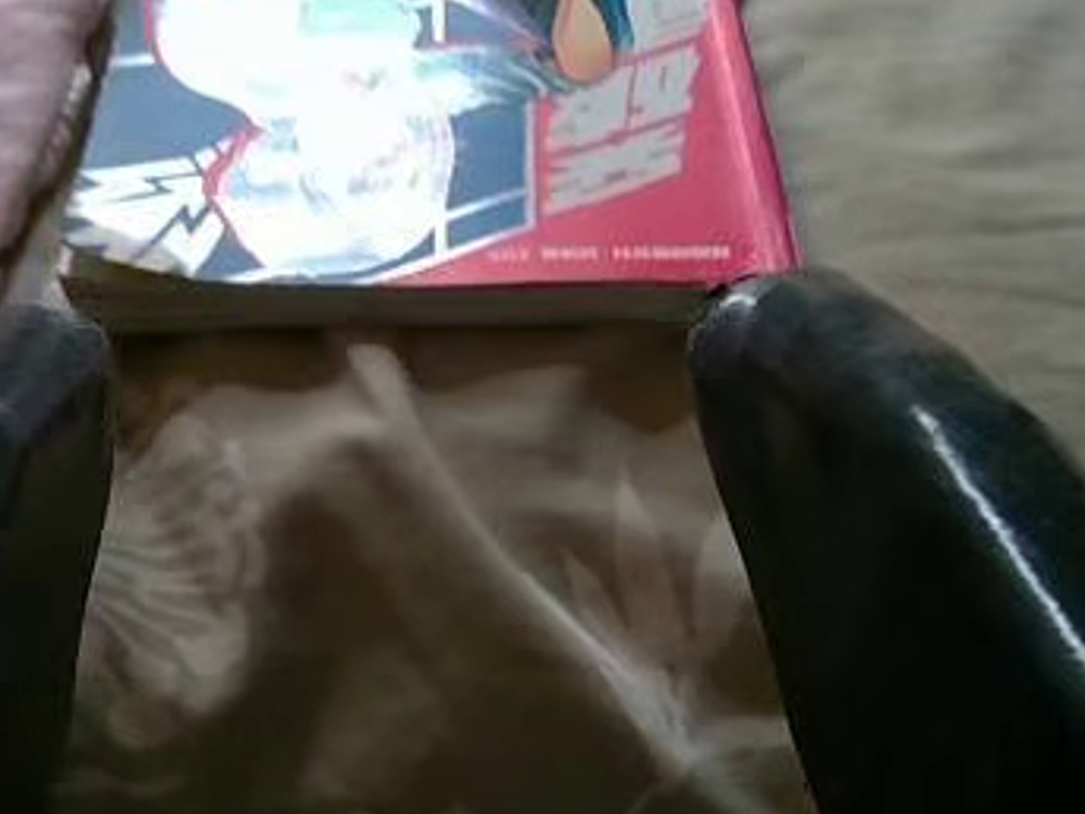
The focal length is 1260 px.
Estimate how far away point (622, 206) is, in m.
0.263
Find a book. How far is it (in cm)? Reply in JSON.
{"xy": [436, 45], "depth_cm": 29.9}
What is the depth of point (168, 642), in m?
0.237
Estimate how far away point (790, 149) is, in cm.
28.3
